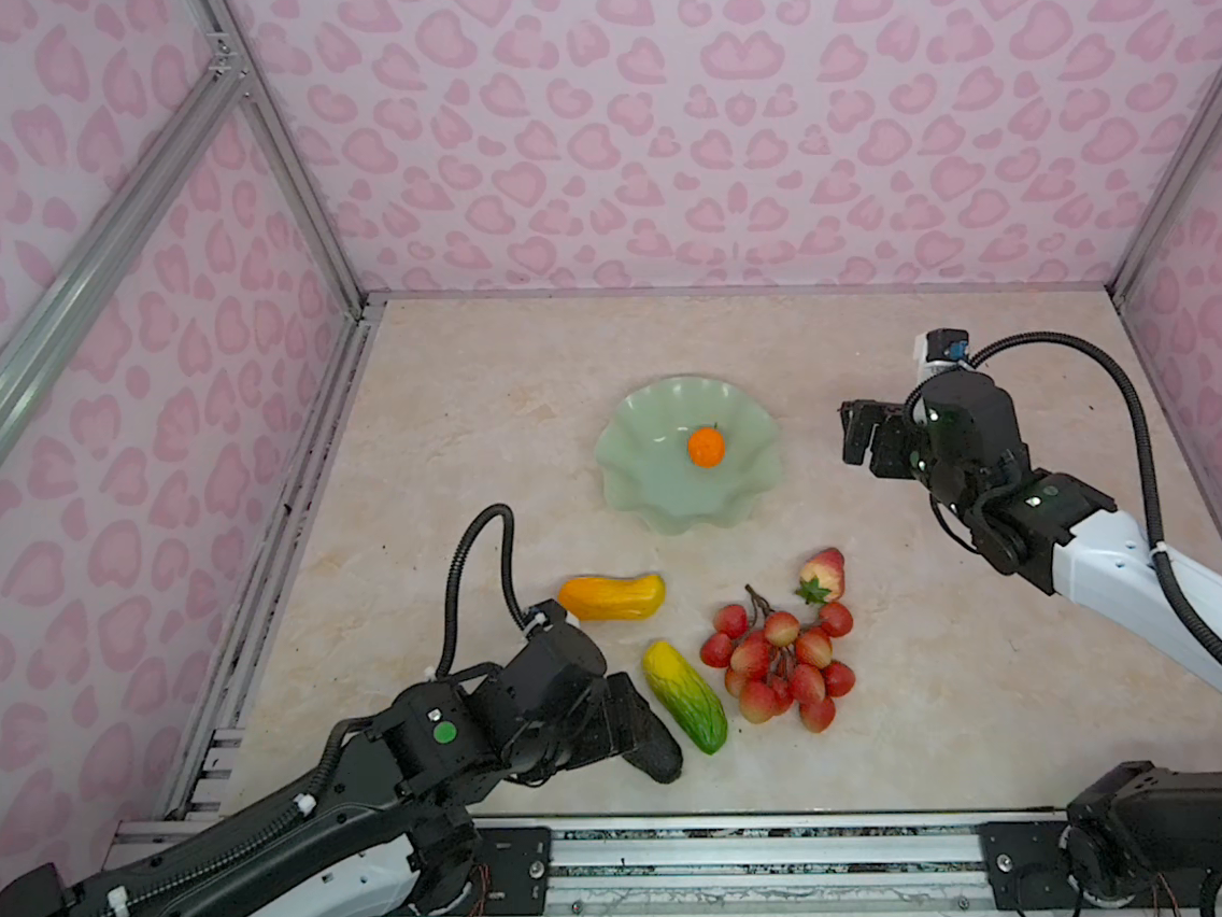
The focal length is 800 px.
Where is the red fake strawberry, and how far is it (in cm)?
(822, 575), 89.0 cm
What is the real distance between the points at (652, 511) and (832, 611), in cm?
24.5
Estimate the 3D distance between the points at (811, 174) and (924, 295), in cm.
28.1
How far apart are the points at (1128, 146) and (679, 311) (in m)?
0.66
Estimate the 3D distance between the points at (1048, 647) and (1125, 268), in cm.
62.6
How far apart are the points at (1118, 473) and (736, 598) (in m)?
0.53
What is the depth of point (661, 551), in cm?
95.9
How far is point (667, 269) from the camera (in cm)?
123.6
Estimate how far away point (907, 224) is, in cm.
118.1
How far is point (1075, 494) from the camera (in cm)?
60.5
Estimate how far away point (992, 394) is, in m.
0.62
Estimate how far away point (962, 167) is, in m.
1.11
